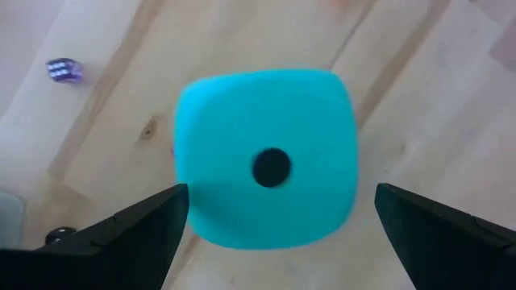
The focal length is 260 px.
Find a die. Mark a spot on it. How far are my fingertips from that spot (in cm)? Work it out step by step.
Where the fingertips would meet: pixel (284, 192), depth ≈ 11.0 cm
Die: pixel (280, 193), depth ≈ 11.2 cm
Forward = object depth − fingertip depth = 11.2 − 11.0 = 0.2 cm
Right of the fingertips ≈ -0.2 cm
Down from the fingertips ≈ 0.1 cm
Distance = √(forward² + right² + down²) = √(0.2² + (-0.2)² + 0.1²) = 0.3 cm
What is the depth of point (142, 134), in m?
0.19
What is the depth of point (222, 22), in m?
0.18
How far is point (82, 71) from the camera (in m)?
0.18
